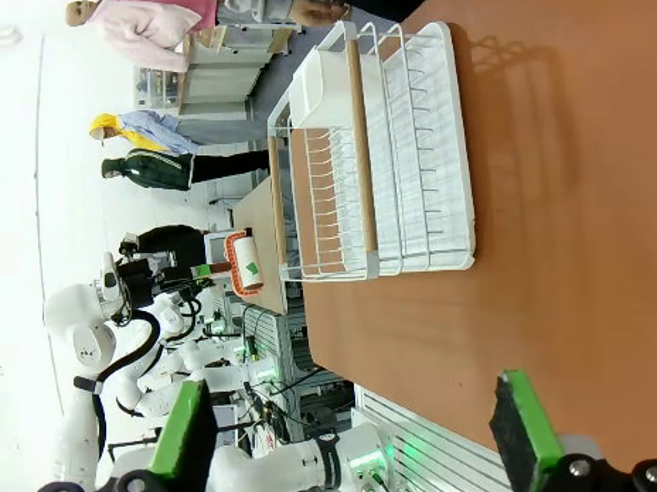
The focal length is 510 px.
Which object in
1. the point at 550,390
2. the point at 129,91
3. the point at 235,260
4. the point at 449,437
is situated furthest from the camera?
the point at 129,91

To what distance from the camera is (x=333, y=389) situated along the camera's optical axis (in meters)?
2.891

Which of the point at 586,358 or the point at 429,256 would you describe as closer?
the point at 586,358

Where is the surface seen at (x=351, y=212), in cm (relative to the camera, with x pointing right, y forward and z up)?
(4.7, 104.3, 6.8)

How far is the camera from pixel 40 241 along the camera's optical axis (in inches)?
143.42

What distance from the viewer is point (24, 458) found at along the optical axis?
3.332 meters

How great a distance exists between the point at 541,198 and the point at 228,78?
4185 millimetres

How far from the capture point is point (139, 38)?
2.328 meters

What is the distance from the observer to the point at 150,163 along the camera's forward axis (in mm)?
3775

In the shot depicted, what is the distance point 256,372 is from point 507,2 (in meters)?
2.632

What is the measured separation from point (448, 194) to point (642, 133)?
325 mm

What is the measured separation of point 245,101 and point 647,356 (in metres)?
4.700

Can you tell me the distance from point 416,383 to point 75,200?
3754 millimetres

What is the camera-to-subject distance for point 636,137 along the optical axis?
0.370 m

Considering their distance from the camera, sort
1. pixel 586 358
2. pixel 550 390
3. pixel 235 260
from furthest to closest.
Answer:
pixel 235 260
pixel 550 390
pixel 586 358

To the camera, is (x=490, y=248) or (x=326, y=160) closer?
(x=490, y=248)

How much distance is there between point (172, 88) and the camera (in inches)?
165.20

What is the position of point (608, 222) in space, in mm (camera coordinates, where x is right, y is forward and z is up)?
(249, 411, 23)

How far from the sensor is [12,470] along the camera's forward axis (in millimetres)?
3265

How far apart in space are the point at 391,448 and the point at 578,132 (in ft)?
2.885

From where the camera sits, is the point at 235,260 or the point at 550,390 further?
the point at 235,260

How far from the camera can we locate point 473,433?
2.132 ft

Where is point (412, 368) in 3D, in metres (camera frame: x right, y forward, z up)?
(0.138, 0.821, -0.202)
